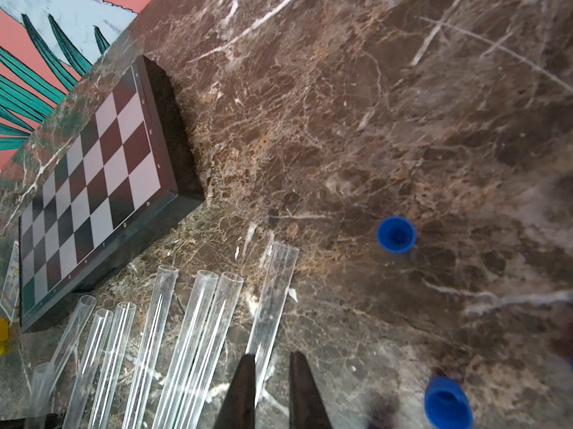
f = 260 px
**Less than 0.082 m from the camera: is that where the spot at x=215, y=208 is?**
no

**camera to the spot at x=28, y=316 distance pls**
It's roughly 26.9 cm from the lens.

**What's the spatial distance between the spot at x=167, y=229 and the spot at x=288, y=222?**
Roughly 11.5 cm in a straight line.

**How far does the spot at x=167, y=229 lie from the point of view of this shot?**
21.8 cm.

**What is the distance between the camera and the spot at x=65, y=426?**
25.4 cm from the camera.

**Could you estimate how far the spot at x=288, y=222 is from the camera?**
Roughly 16.8 cm from the viewpoint.

